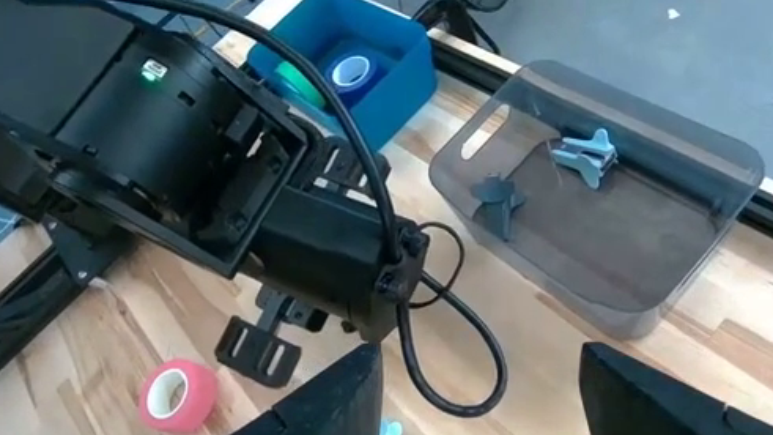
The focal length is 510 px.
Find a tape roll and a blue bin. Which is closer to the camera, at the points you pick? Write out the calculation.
Tape roll: pixel (181, 385), depth ≈ 46.3 cm
Blue bin: pixel (334, 24), depth ≈ 60.0 cm
Depths: 46.3 < 60.0
Closer: tape roll
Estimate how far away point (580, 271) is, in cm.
40.3
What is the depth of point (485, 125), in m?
0.414
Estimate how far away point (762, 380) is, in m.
0.333
